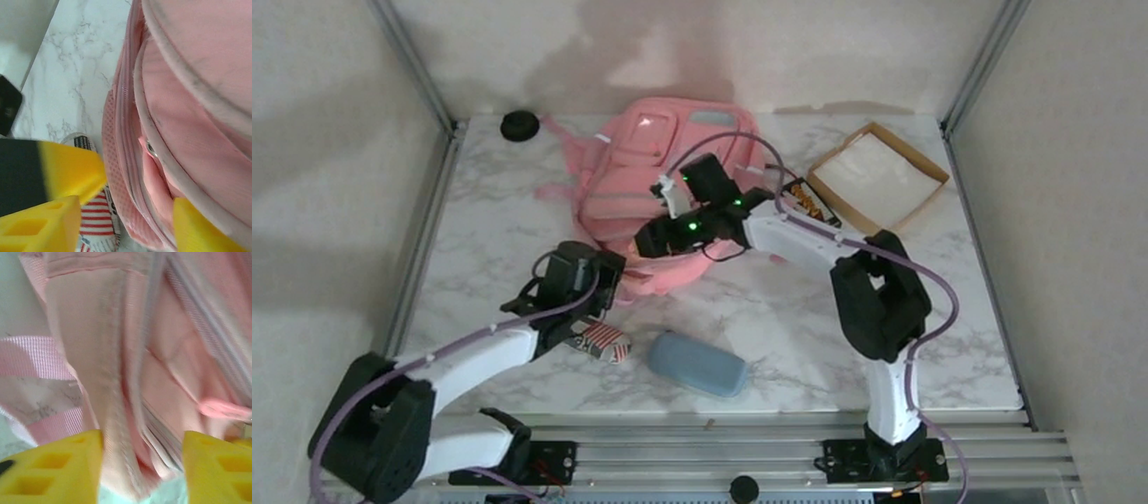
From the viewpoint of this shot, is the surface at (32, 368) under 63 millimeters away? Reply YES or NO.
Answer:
NO.
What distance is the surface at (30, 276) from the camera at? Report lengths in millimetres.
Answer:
118 millimeters.
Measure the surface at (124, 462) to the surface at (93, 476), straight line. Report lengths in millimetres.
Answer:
19 millimeters.
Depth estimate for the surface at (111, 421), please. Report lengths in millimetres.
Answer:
93 millimeters.
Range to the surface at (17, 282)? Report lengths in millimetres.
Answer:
116 millimeters.
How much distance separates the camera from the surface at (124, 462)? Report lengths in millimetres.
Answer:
97 millimeters.
